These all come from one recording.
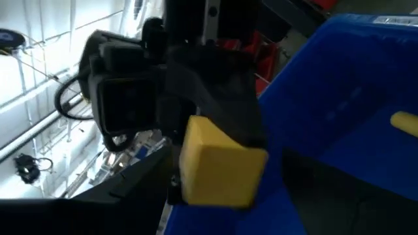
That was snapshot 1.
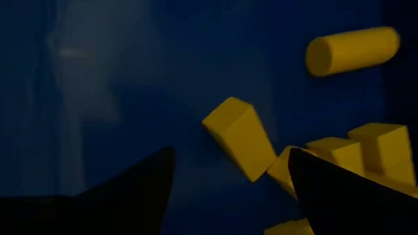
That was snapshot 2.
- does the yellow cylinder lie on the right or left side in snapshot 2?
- right
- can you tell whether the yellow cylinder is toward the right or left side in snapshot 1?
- right
